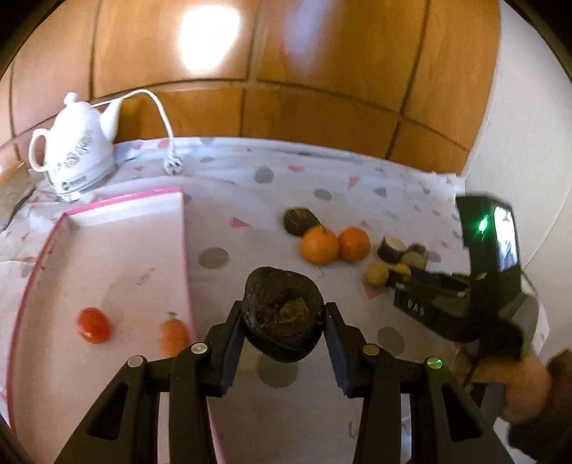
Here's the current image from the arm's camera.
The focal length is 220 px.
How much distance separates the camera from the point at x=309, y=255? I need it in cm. Close to 22.4 centimetres.
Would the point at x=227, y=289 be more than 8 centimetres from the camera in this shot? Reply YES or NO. YES.
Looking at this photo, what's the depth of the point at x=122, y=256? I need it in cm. Roughly 18.5 centimetres from the viewpoint.
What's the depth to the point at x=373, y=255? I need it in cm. Roughly 26.4 centimetres from the viewpoint.
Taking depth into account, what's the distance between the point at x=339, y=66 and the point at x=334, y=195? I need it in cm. About 31.4 centimetres, straight-line.
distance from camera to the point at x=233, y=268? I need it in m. About 0.204 metres.
